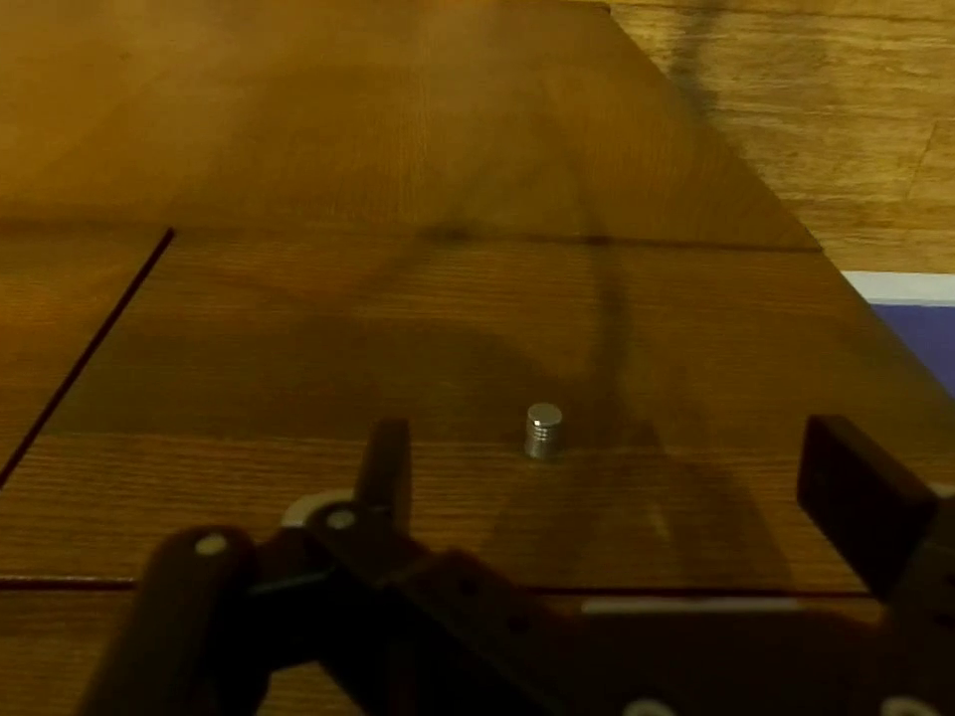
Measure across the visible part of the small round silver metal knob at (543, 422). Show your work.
Physical size ≈ 1.9 cm
Endpoints: (541, 457), (545, 403)
Size in pixels = √((545 - 541)² + (457 - 403)²) = 54 px
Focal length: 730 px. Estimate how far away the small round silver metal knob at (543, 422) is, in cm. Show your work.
Distance from the camera = focal length × physical size / size in pixels = 730 × 1.9 / 54 = 25.7 cm
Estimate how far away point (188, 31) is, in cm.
72.3
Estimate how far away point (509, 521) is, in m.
0.232
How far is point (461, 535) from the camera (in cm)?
22.6
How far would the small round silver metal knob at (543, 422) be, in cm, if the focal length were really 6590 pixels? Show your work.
Distance from the camera = focal length × physical size / size in pixels = 6590 × 1.9 / 54 = 231.9 cm
